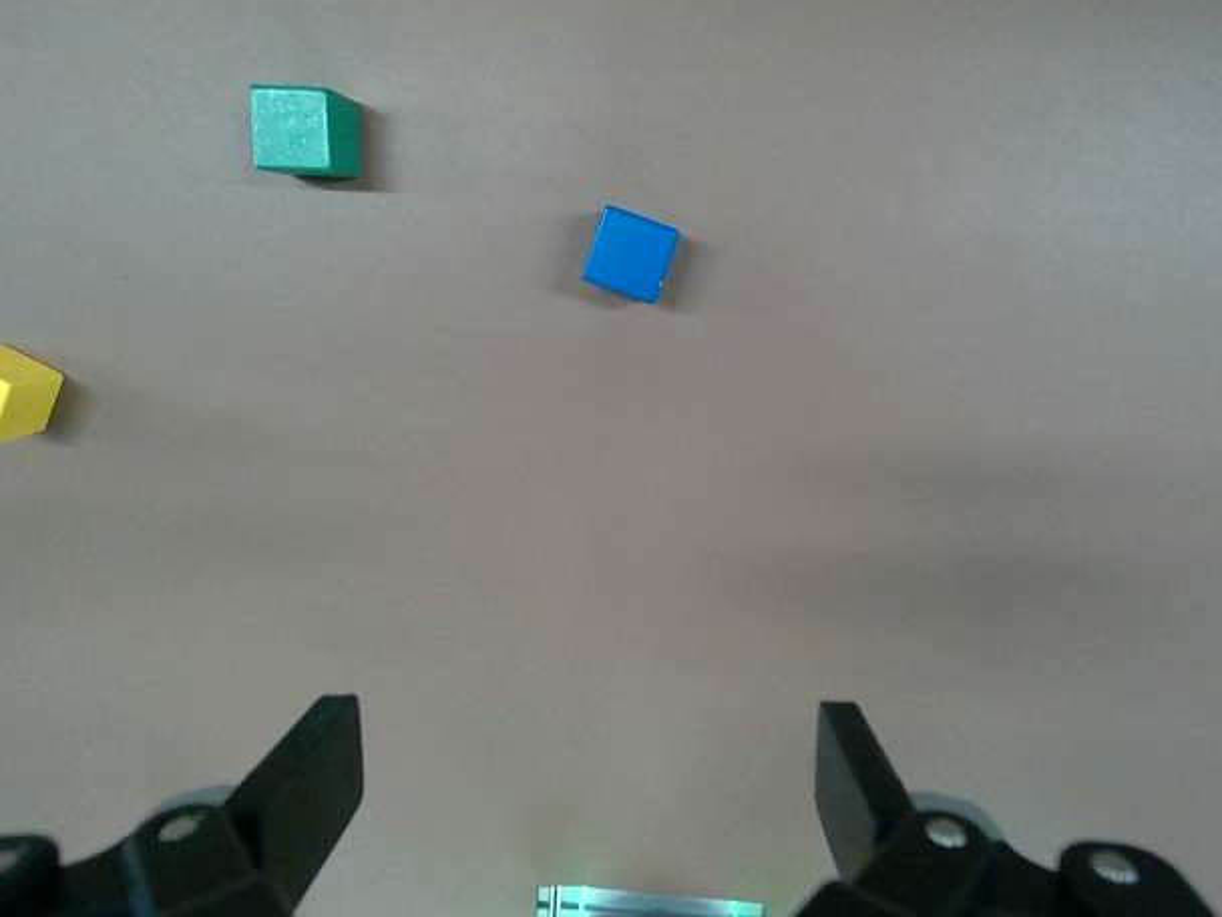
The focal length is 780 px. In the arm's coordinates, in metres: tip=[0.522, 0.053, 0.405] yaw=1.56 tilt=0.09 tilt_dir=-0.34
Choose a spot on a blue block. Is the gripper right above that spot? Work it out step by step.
Blue block: pixel (632, 252)
Spot straight below the gripper: (644, 404)
Error right in the image ≈ -0.006 m
Error up in the image ≈ 0.107 m
Image right, in the arm's axes = (cos(yaw), sin(yaw)) = (cos(1.56), sin(1.56)) = (0.011, 1.000)
Image up, in the arm's axes = (-sin(yaw), cos(yaw)) = (-1.000, 0.011)
Move = error right · image right + error up · image up = -0.006 · (0.011, 1.000) + 0.107 · (-1.000, 0.011) = (-0.107, -0.005) m
New position = tip + move = (0.522, 0.053) + (-0.107, -0.005) = (0.415, 0.048) m
Distance to move = √((-0.107)² + (-0.005)²) = 0.107 m
Lined up (within 0.02 m)? 0.107 ≥ 0.02, so no
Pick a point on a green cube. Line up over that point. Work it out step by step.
Green cube: pixel (306, 127)
Spot straight below the gripper: (644, 404)
Error right in the image ≈ -0.205 m
Error up in the image ≈ 0.185 m
Image right, in the arm's axes = (cos(yaw), sin(yaw)) = (cos(1.56), sin(1.56)) = (0.011, 1.000)
Image up, in the arm's axes = (-sin(yaw), cos(yaw)) = (-1.000, 0.011)
Move = error right · image right + error up · image up = -0.205 · (0.011, 1.000) + 0.185 · (-1.000, 0.011) = (-0.187, -0.203) m
New position = tip + move = (0.522, 0.053) + (-0.187, -0.203) = (0.335, -0.150) m
Distance to move = √((-0.187)² + (-0.203)²) = 0.276 m
Already lined up (within 0.02 m)? 0.276 ≥ 0.02, so no
